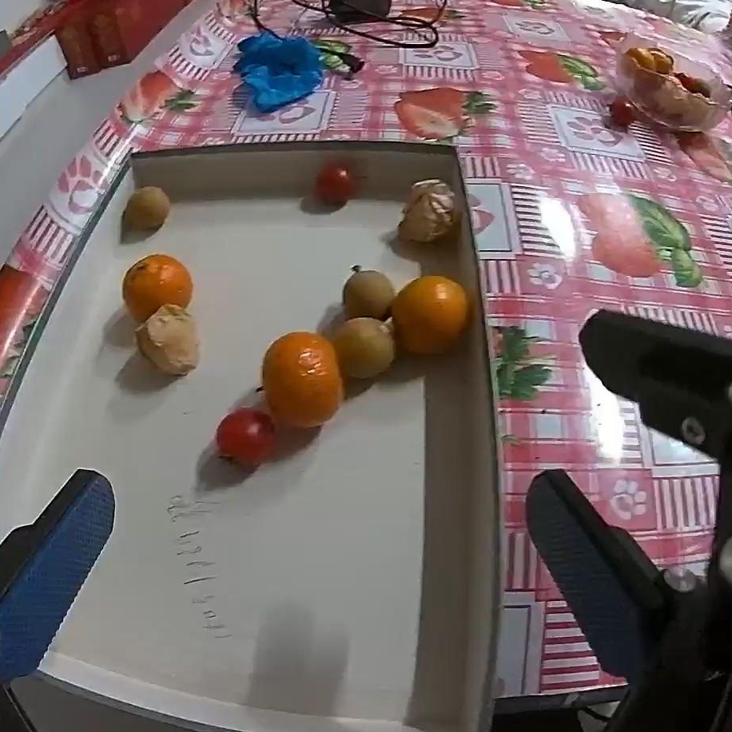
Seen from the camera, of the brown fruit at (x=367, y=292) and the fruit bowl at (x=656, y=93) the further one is the fruit bowl.
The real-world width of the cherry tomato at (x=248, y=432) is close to 2.3 cm.
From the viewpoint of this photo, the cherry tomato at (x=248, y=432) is 18.5 cm away.
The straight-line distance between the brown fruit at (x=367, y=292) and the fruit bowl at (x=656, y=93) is 33.3 cm.
